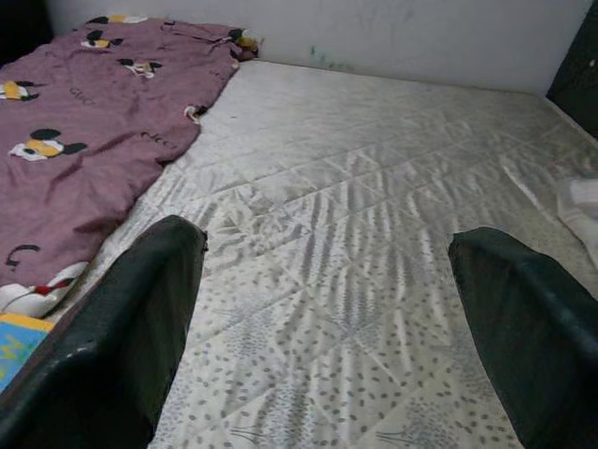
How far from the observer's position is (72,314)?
6.1 cm

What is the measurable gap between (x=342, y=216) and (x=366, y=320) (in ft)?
0.770

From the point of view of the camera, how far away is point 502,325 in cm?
8.0

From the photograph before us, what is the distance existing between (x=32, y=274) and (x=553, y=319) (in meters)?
0.602

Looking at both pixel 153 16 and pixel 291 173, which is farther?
pixel 153 16

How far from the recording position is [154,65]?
117.1 centimetres

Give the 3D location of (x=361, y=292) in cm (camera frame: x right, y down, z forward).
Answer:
(9.3, 10.5, 56.8)

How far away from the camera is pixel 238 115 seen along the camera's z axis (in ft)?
3.347

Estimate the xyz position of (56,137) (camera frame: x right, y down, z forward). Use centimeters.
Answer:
(-53.2, -18.5, 81.9)

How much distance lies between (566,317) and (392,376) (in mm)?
445

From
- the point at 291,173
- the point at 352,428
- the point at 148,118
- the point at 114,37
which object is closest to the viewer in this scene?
the point at 352,428

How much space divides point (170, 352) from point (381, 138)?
97.0 cm

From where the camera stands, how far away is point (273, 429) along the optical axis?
0.406m

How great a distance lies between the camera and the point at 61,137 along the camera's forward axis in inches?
32.44

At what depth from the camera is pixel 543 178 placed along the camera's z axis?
900 mm

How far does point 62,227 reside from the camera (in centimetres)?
57.9

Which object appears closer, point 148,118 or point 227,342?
point 227,342

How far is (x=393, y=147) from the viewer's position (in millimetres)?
954

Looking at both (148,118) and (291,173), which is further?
(148,118)

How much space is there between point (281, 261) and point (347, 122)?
0.584 metres

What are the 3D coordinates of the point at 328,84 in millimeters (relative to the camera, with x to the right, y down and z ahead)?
(98, -466, 1272)

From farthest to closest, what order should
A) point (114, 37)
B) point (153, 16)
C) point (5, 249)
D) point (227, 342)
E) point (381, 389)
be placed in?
point (153, 16) → point (114, 37) → point (5, 249) → point (227, 342) → point (381, 389)

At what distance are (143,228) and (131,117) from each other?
0.400 m
